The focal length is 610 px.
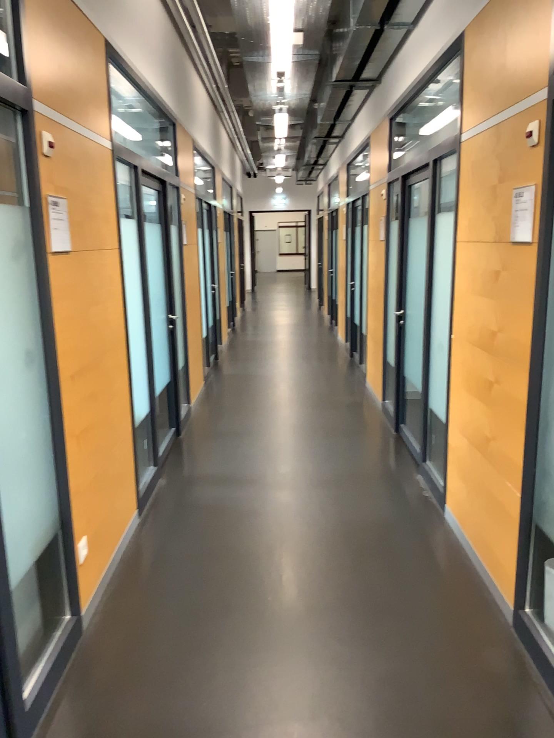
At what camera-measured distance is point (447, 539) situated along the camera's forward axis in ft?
10.8

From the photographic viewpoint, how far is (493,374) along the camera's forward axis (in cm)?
266

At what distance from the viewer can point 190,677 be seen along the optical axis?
2.30m

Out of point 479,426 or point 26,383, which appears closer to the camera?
point 26,383

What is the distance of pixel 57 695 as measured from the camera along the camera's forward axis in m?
2.21

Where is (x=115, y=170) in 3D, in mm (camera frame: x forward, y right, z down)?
(3246, -849, -1011)

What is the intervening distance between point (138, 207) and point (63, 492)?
196 cm

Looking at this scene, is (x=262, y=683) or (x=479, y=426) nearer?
(x=262, y=683)

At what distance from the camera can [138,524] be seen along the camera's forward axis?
3.51m

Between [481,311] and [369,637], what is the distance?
4.88ft

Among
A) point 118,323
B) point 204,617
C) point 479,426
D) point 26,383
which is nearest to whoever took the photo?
point 26,383

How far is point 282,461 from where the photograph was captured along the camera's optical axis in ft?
14.7

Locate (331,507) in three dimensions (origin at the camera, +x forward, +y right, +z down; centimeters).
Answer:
(372, 34, 89)

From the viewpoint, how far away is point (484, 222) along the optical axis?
2682mm

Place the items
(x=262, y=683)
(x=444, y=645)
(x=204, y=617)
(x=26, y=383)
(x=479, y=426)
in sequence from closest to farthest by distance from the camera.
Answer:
(x=26, y=383) < (x=262, y=683) < (x=444, y=645) < (x=204, y=617) < (x=479, y=426)

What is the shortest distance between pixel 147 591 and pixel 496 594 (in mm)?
1574

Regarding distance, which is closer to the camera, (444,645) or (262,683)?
(262,683)

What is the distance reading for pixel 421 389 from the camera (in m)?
4.84

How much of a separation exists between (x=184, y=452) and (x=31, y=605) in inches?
93.0

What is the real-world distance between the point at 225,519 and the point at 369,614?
3.88 ft

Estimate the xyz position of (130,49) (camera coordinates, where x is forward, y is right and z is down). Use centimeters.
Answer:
(363, -86, -185)

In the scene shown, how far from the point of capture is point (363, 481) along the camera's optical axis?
161 inches

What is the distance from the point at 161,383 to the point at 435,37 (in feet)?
9.05
